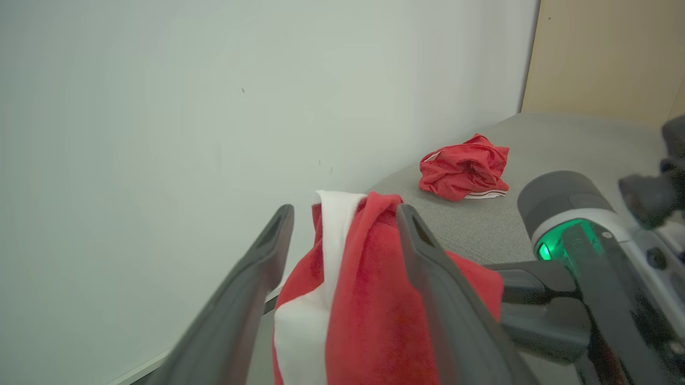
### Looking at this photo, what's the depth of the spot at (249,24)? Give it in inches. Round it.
~20 inches.

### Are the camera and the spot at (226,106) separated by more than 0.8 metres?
No.

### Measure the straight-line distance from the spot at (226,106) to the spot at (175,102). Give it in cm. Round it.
~9 centimetres.

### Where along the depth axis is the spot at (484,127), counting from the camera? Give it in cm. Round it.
~124 centimetres.

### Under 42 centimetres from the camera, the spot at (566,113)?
No.

